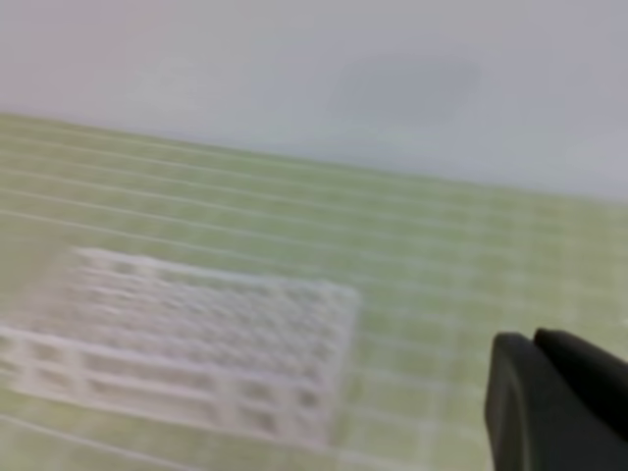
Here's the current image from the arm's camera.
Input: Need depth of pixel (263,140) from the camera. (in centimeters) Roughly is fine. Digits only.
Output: 78
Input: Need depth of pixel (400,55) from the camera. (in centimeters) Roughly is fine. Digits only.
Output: 66
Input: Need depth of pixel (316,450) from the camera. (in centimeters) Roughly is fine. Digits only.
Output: 41
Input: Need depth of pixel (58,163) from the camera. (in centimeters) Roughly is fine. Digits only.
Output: 76
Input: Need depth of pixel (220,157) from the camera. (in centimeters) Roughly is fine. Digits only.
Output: 77
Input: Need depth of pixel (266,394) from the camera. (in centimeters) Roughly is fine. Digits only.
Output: 39
